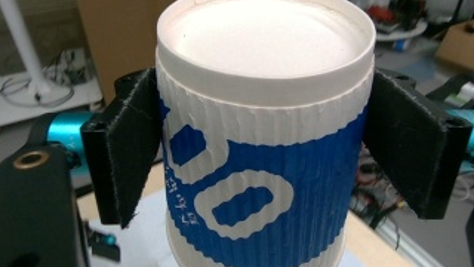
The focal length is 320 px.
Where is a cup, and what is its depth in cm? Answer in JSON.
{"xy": [264, 60], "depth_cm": 7.6}
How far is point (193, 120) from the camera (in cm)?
8.0
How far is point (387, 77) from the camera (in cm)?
9.5
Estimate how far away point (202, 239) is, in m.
0.096
